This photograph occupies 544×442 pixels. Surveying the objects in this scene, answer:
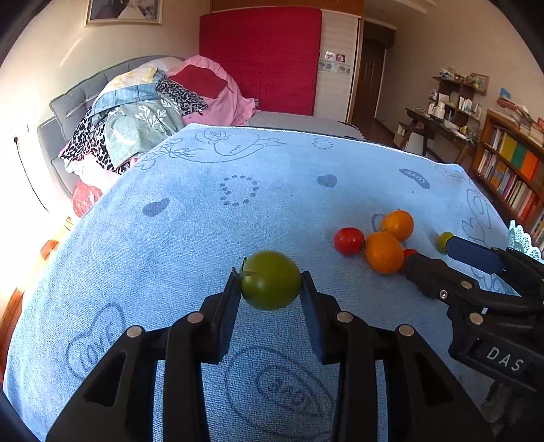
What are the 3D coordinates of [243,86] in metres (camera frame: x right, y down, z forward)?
(-0.370, -1.963, 2.492)

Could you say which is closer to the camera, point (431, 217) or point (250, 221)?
point (250, 221)

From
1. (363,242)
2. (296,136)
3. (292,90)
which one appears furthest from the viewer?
(292,90)

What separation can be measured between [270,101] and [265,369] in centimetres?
306.2

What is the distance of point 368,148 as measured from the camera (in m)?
0.437

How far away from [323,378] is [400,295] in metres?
0.106

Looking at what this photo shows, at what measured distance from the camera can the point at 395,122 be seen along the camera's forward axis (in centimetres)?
318.8

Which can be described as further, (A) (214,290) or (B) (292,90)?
(B) (292,90)

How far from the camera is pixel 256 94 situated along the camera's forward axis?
2542 mm

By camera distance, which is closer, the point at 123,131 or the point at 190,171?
the point at 190,171

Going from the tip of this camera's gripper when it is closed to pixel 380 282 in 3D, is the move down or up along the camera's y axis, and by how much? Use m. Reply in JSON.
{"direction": "down", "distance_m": 0.020}

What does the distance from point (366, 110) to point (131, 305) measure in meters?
5.695

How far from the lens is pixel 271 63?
2250mm

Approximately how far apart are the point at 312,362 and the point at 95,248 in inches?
9.37

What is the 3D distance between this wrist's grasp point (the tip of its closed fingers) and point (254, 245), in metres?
0.068

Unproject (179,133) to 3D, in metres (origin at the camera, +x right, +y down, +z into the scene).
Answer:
(-0.207, -0.208, 0.415)

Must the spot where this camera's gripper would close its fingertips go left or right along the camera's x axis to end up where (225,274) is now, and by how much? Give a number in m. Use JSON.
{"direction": "left", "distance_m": 0.037}

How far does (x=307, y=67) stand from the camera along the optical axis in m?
2.223

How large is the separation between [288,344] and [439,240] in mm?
223

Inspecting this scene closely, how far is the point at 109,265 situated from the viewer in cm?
15.9

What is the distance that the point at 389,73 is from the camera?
328.5 cm

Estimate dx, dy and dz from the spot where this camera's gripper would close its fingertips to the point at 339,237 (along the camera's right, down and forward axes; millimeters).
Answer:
(65, -22, 59)

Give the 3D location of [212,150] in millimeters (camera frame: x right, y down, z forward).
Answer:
(-99, -128, 339)

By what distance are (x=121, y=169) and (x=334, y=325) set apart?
0.954m

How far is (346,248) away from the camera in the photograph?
185 mm

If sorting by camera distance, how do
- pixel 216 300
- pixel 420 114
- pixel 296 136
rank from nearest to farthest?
pixel 216 300, pixel 296 136, pixel 420 114

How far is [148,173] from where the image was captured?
0.279m
